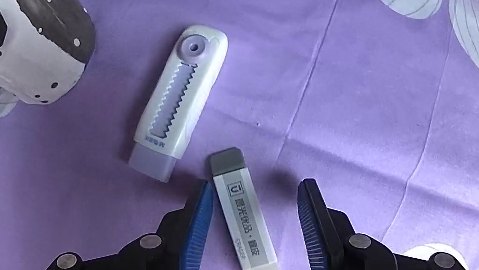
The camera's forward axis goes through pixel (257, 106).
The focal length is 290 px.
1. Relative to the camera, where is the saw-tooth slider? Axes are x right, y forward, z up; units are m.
(-0.034, 0.125, 0.004)
